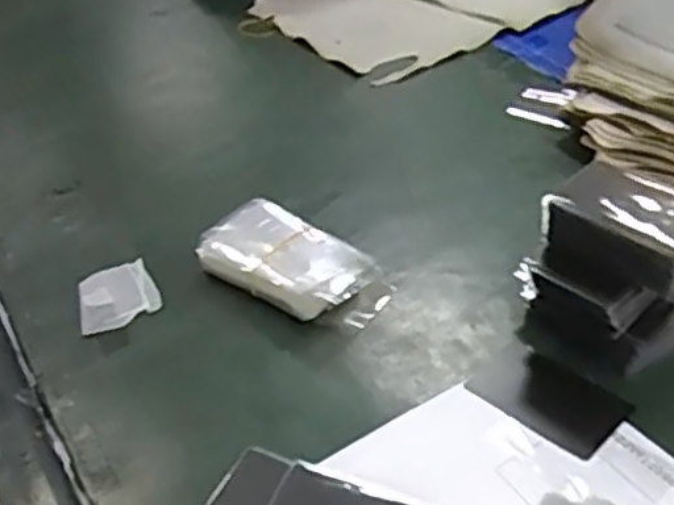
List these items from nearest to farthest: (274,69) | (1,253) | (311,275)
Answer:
1. (311,275)
2. (1,253)
3. (274,69)

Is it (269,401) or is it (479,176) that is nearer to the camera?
(269,401)

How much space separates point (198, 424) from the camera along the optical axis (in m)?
0.51

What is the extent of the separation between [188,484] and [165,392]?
0.263ft

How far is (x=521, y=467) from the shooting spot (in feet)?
1.54

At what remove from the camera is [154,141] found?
746mm

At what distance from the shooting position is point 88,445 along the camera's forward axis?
50.4 centimetres

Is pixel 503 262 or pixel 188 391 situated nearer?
pixel 188 391

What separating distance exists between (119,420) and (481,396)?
0.22 m

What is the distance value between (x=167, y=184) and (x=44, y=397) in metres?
0.22

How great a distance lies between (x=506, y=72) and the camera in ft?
2.77

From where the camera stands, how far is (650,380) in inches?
20.08

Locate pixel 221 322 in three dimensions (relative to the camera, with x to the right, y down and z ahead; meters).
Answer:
(-0.077, 0.047, 0.569)

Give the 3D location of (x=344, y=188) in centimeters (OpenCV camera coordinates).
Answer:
(0.5, -5.1, 68.8)

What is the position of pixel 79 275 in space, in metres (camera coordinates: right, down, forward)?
(-0.186, 0.017, 0.612)

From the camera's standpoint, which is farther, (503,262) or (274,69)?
(274,69)

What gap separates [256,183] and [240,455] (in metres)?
0.27

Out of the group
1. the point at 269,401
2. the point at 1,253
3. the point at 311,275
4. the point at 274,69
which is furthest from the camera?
the point at 274,69

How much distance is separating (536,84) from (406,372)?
37.0 centimetres

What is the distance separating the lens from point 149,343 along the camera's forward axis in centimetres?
55.9

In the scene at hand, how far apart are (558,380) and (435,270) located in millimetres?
118

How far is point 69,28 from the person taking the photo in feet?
3.30

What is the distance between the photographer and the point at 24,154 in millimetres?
773
